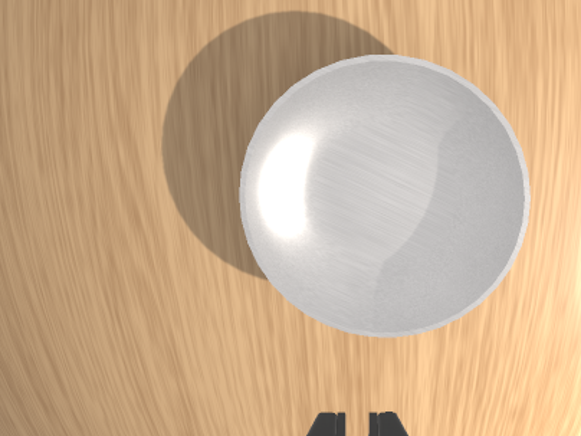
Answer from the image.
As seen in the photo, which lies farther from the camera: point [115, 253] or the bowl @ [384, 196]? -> Point [115, 253].
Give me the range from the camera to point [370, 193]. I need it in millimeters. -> 226 millimeters.
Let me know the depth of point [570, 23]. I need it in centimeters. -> 17.8 centimeters.
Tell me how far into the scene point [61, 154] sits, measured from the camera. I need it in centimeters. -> 27.0 centimeters.
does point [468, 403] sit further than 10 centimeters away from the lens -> Yes.
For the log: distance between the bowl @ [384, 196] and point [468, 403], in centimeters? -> 15.5 centimeters.
